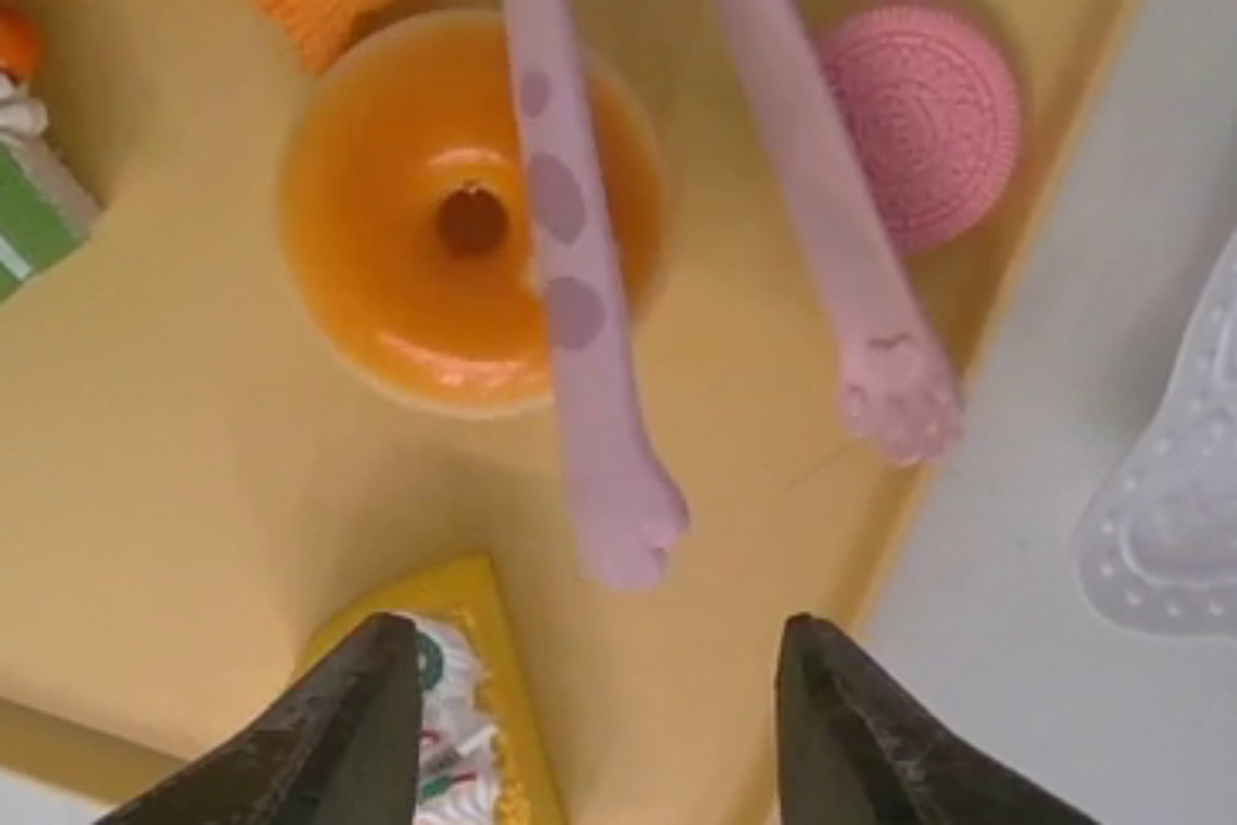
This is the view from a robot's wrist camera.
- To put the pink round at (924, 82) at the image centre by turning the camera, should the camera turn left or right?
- Right
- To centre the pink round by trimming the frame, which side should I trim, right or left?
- Left
